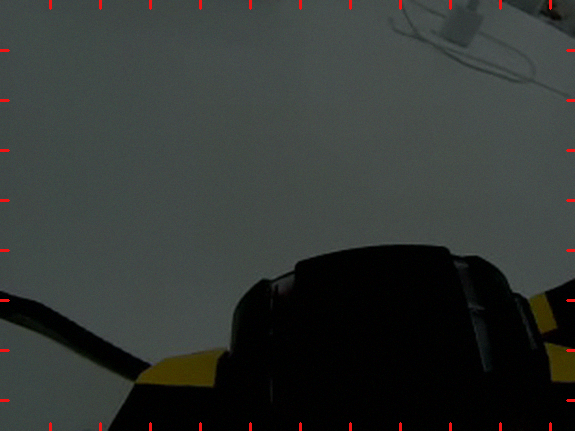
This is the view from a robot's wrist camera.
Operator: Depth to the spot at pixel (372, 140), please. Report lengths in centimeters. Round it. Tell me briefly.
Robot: Approximately 26cm.
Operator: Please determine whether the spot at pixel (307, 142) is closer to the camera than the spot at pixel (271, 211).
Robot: no
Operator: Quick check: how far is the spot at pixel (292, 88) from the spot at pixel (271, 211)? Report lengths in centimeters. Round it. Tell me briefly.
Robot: About 12cm apart.
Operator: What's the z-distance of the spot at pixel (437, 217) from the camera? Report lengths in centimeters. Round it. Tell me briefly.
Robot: It's 22cm away.
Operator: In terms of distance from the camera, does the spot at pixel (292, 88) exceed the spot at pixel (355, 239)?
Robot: yes
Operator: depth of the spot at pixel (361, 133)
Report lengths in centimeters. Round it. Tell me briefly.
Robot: Depth: 27cm.
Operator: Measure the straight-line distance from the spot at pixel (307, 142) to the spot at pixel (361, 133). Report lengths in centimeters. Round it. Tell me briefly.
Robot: Estimated: 4cm.
